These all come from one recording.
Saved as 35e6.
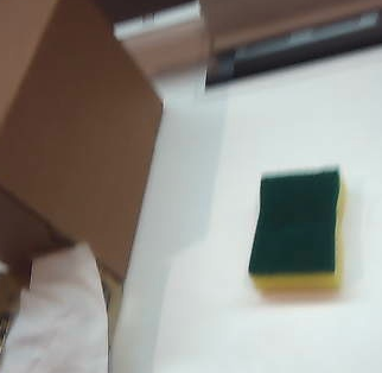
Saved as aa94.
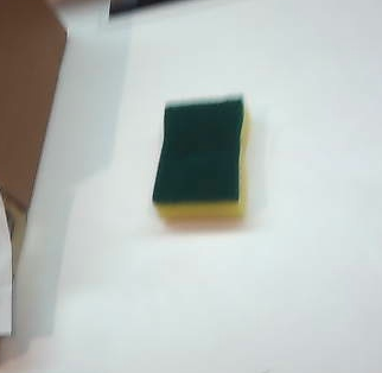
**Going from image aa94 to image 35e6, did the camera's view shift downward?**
no

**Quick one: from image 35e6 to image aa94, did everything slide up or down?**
up

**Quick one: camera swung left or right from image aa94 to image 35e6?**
left

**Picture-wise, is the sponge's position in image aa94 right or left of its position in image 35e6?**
left

